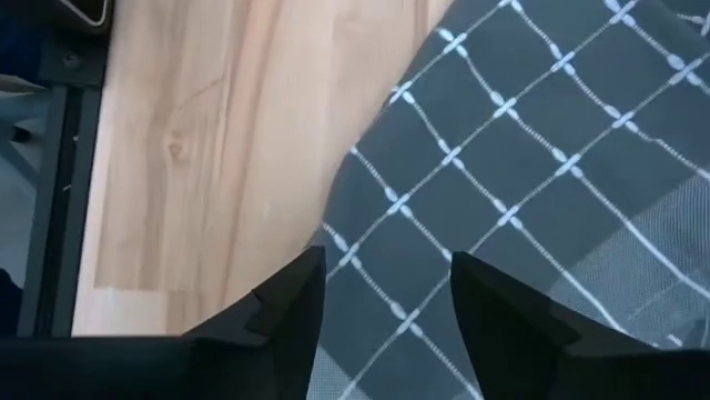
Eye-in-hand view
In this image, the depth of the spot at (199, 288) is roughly 153 millimetres.
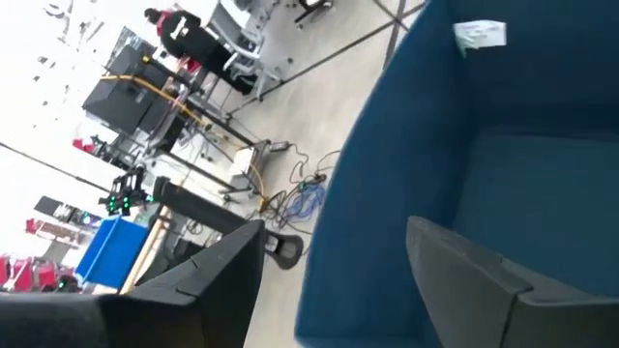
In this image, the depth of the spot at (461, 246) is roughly 81 millimetres.
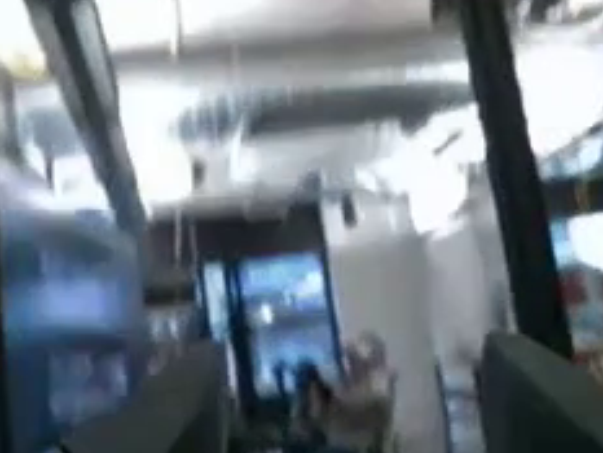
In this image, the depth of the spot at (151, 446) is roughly 73 millimetres.
